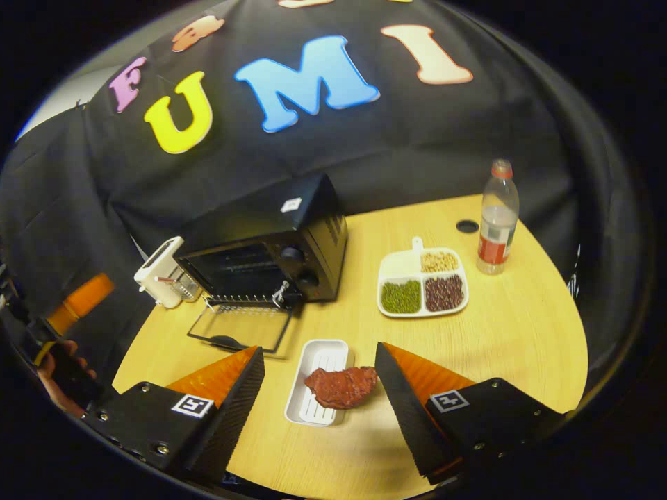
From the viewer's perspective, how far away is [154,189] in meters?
0.625

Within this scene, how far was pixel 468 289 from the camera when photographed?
0.321 metres

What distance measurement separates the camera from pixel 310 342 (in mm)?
308

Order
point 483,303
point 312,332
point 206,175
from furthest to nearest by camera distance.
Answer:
point 206,175 → point 312,332 → point 483,303

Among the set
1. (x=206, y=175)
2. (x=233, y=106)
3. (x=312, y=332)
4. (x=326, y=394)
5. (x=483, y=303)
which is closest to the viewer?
(x=326, y=394)

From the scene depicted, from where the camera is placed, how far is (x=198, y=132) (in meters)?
0.499

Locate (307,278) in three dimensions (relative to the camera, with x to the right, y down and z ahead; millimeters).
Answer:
(-42, 53, 358)

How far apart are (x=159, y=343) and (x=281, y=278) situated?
0.493 m

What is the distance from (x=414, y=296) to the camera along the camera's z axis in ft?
1.119

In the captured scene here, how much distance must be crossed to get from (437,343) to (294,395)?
22.0 cm

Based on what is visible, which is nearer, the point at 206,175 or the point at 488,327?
the point at 488,327

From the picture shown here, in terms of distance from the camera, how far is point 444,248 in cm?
41.7

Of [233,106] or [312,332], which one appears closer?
[312,332]

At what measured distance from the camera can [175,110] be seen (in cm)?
43.8

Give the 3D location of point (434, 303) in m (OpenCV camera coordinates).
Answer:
(0.161, 0.093, 0.317)

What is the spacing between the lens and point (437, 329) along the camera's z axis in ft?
0.952

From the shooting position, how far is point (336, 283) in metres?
0.403

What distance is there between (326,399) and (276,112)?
67.9 cm

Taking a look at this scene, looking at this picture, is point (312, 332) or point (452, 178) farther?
point (452, 178)

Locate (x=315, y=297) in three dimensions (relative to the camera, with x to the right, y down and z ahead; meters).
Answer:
(-0.033, 0.100, 0.403)

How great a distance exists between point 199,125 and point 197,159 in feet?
0.435

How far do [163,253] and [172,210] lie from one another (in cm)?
23.1

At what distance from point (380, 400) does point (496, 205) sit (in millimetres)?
338
